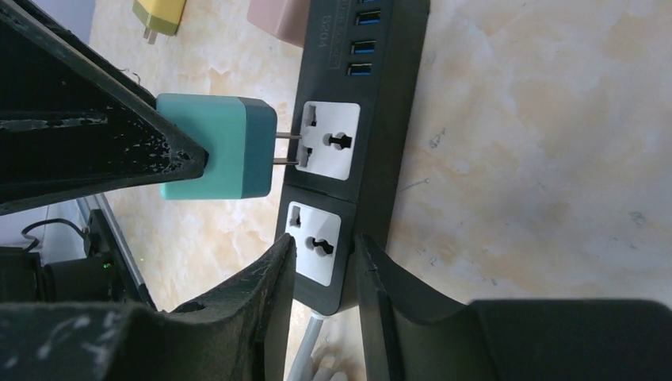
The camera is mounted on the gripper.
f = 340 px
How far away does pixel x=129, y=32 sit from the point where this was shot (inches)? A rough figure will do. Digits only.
15
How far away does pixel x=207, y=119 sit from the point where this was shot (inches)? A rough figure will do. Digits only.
5
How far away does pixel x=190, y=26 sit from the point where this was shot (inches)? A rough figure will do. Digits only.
12
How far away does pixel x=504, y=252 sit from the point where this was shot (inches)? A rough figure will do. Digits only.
6
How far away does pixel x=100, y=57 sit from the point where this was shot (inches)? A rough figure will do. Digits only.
5
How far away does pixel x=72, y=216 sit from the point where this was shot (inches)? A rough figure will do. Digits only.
21
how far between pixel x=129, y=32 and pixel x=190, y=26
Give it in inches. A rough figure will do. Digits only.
6
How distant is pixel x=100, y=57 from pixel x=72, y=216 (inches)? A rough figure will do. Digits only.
21
